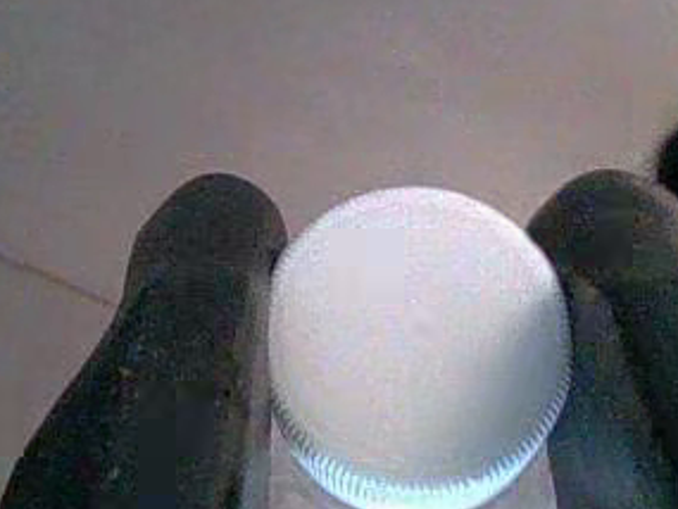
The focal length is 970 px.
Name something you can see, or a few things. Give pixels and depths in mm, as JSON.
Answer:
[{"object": "white screw cap", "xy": [417, 331], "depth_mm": 83}]

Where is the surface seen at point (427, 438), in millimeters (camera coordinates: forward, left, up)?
(82, -7, -15)

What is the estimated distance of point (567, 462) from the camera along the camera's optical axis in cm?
8.7

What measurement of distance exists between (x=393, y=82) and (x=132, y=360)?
0.563 m

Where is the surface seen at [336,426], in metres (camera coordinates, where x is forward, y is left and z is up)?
(0.082, 0.000, -0.014)

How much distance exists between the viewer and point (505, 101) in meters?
0.614

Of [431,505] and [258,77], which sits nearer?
[431,505]

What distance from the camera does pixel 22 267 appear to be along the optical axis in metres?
0.683

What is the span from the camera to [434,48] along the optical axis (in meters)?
0.614

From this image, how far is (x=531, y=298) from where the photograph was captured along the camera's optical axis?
0.275ft

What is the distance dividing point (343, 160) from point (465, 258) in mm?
555

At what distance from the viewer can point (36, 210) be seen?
67.4cm

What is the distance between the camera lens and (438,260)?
3.33 inches

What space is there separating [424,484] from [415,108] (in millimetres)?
553

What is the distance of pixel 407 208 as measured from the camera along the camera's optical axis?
8.7cm

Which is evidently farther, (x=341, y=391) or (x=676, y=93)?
(x=676, y=93)
